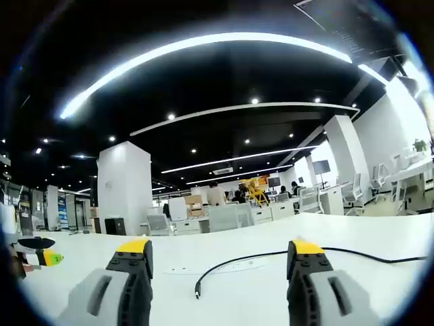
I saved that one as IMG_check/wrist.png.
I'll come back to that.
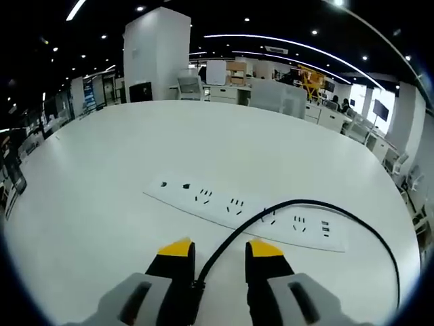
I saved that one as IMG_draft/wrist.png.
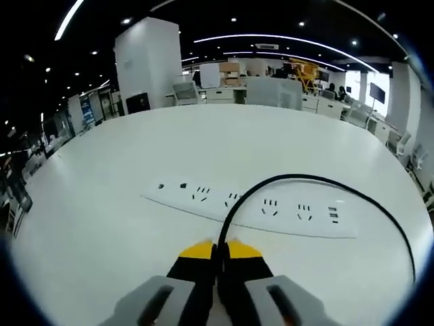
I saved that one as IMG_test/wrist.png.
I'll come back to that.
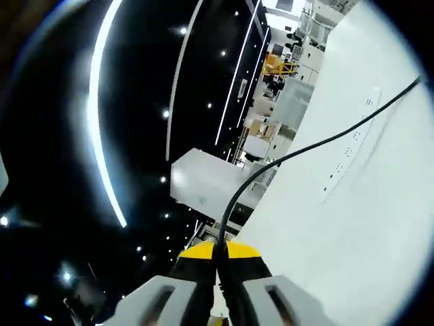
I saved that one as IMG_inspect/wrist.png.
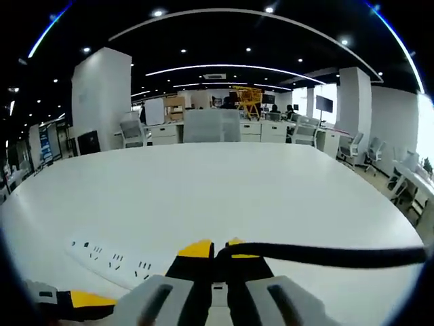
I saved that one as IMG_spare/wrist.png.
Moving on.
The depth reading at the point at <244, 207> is 23 centimetres.
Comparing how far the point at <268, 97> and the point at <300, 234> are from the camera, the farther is the point at <268, 97>.
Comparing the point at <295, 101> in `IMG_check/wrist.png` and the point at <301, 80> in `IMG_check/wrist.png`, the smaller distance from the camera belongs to the point at <301, 80> in `IMG_check/wrist.png`.
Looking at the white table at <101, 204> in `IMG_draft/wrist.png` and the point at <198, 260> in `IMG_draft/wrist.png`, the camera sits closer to the point at <198, 260> in `IMG_draft/wrist.png`.
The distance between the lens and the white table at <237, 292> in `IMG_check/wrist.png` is 21 centimetres.
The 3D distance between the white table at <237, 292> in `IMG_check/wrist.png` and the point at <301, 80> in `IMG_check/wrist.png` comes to 322 centimetres.
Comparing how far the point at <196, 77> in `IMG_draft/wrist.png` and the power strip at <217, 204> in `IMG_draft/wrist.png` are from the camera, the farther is the point at <196, 77> in `IMG_draft/wrist.png`.
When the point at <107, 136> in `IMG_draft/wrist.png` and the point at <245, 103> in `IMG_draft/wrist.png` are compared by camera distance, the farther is the point at <245, 103> in `IMG_draft/wrist.png`.
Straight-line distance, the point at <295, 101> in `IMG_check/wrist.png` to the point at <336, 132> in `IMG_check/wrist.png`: 149 centimetres.
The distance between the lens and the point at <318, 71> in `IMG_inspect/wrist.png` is 123 centimetres.
